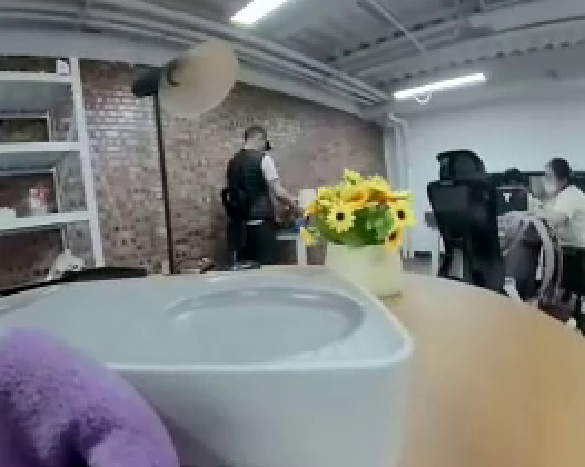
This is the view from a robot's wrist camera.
Query: Where along the depth axis is the spot at pixel (343,138), counting from the camera?
Result: Its depth is about 17.5 feet.
Query: Which object lies further away from the lens, the spot at pixel (261,87) or the spot at pixel (265,236)?
Result: Probably the spot at pixel (261,87).
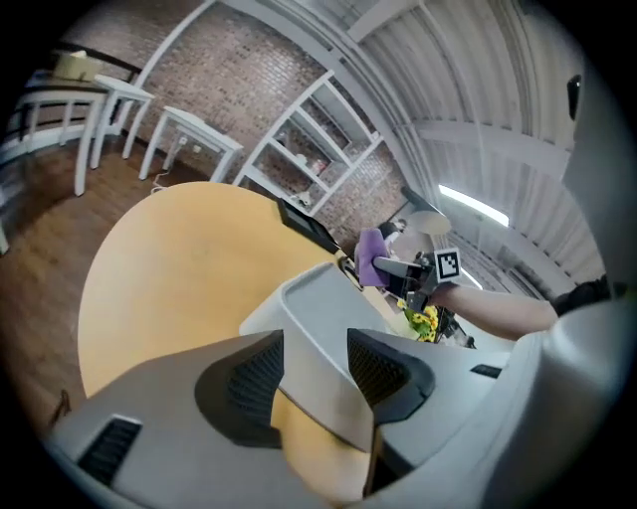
Query: Where along the depth axis is the spot at pixel (368,294), counting from the camera?
Result: Its depth is about 2.2 feet.
Query: Which object lies further away from the lens, the spot at pixel (226,248) or the spot at pixel (378,336)?
Result: Probably the spot at pixel (226,248).
